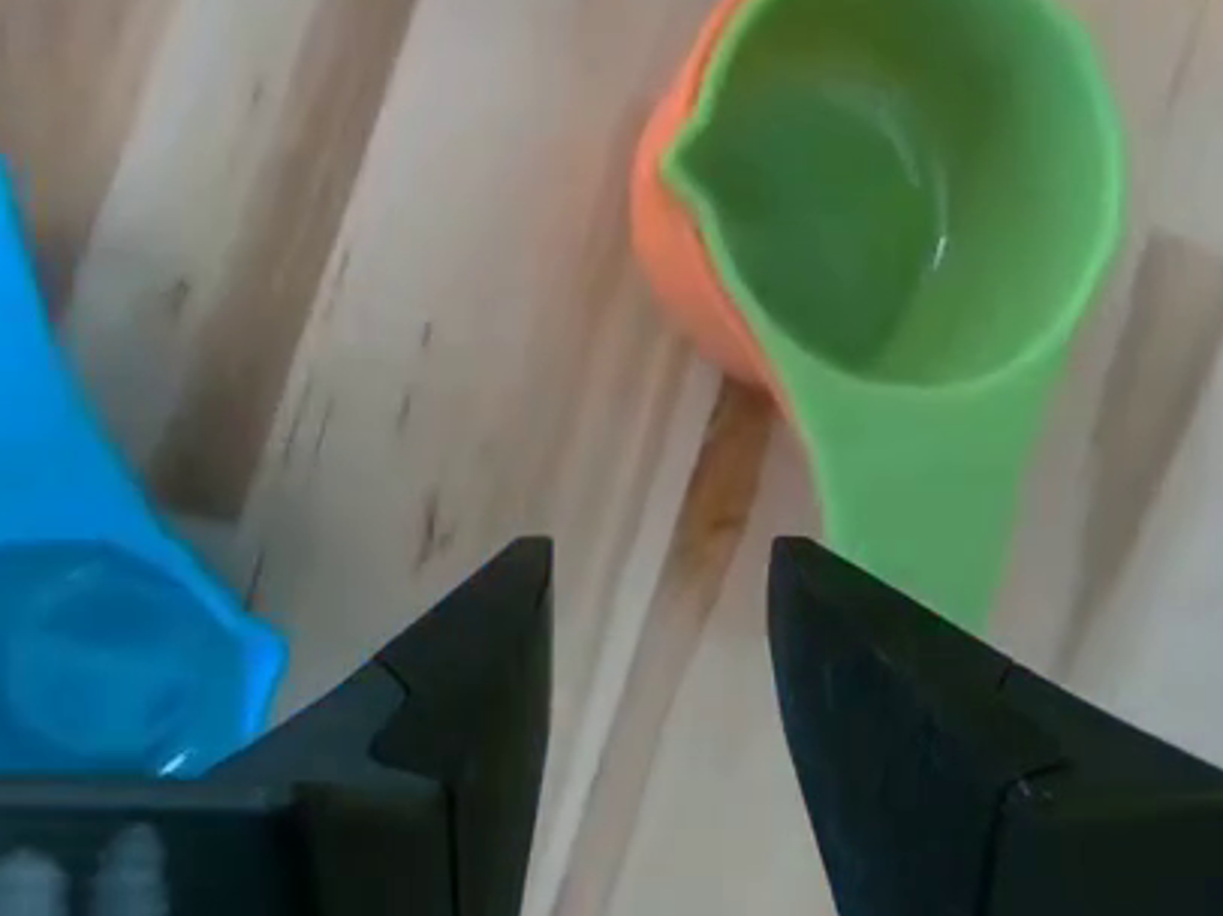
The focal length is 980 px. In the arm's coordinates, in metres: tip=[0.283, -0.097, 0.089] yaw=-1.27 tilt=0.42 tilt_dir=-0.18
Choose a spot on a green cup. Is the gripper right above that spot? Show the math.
Green cup: at (896, 167)
Spot straight below the gripper: (535, 515)
Error right in the picture ≈ 0.075 m
Error up in the picture ≈ 0.074 m
Picture right, in the arm's axes = (cos(yaw), sin(yaw)) = (cos(-1.27), sin(-1.27)) = (0.296, -0.955)
Picture up, in the arm's axes = (-sin(yaw), cos(yaw)) = (0.955, 0.296)
Move = error right * picture right + error up * picture up = 0.075 * (0.296, -0.955) + 0.074 * (0.955, 0.296) = (0.093, -0.050) m
Target = tip + move = (0.283, -0.097) + (0.093, -0.050) = (0.376, -0.147) m
Distance to move = sqrt(0.093^2 + (-0.050)^2) = 0.106 m
Lined up (within 0.02 m)? 0.106 >= 0.02, so no
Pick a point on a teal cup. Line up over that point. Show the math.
Teal cup: at (10, 574)
Spot straight below the gripper: (535, 515)
Error right in the picture ≈ -0.094 m
Error up in the picture ≈ -0.006 m
Picture right, in the arm's axes = (cos(yaw), sin(yaw)) = (cos(-1.27), sin(-1.27)) = (0.296, -0.955)
Picture up, in the arm's axes = (-sin(yaw), cos(yaw)) = (0.955, 0.296)
Move = error right * picture right + error up * picture up = -0.094 * (0.296, -0.955) + (-0.006) * (0.955, 0.296) = (-0.034, 0.088) m
Target = tip + move = (0.283, -0.097) + (-0.034, 0.088) = (0.249, -0.009) m
Distance to move = sqrt((-0.034)^2 + 0.088^2) = 0.094 m
Lined up before the move (within 0.02 m)? 0.094 >= 0.02, so no
